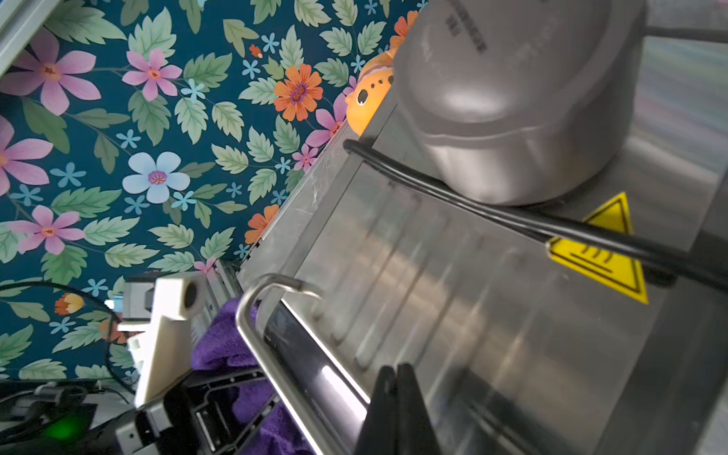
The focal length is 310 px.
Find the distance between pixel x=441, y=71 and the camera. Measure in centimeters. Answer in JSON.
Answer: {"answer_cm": 9}
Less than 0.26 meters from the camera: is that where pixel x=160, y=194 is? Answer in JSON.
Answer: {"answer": false}
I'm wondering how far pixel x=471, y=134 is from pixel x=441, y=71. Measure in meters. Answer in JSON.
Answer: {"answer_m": 0.02}
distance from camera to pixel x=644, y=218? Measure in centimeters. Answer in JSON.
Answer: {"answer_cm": 9}
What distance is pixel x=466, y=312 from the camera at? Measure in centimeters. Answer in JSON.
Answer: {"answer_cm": 11}
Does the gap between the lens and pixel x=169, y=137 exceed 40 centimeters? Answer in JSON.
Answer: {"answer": true}
